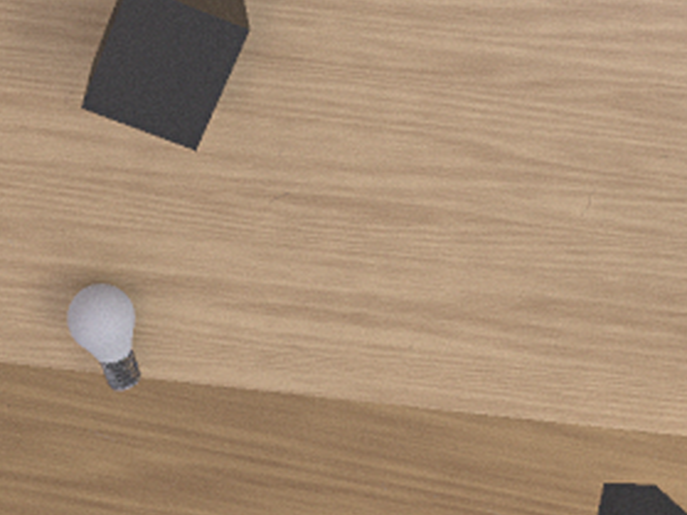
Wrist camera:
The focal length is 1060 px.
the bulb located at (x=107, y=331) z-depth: 39 centimeters.
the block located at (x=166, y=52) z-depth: 32 centimeters.
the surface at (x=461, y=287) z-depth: 43 centimeters.
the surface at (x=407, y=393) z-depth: 45 centimeters.
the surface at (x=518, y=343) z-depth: 44 centimeters.
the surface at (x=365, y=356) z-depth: 44 centimeters.
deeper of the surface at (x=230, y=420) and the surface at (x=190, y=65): The surface at (x=230, y=420).
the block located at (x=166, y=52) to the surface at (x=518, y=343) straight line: 20 centimeters.
